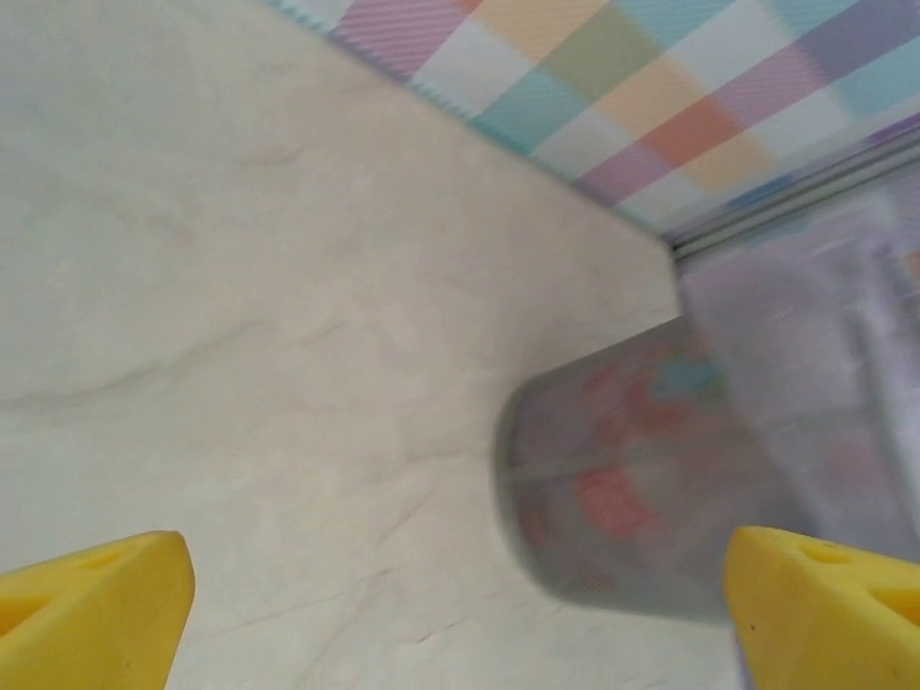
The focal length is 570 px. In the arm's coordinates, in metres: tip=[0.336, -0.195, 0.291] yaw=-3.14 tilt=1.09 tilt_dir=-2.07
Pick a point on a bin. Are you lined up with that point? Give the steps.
Bin: pixel (633, 475)
Where the gripper would land if lowered straight down: (86, 595)
Gap right in the picture ≈ 0.271 m
Gap up in the picture ≈ 0.074 m
Picture right, in the arm's axes = (cos(yaw), sin(yaw)) = (cos(-3.14), sin(-3.14)) = (-1.000, -0.002)
Picture up, in the arm's axes = (-sin(yaw), cos(yaw)) = (0.002, -1.000)
Move = gap right × picture right + gap up × picture up = 0.271 × (-1.000, -0.002) + 0.074 × (0.002, -1.000) = (-0.271, -0.075) m
New position = tip + move = (0.336, -0.195) + (-0.271, -0.075) = (0.065, -0.270) m
Length of the move = √((-0.271)² + (-0.075)²) = 0.281 m
Lined up (within 0.02 m)? 0.281 ≥ 0.02, so no
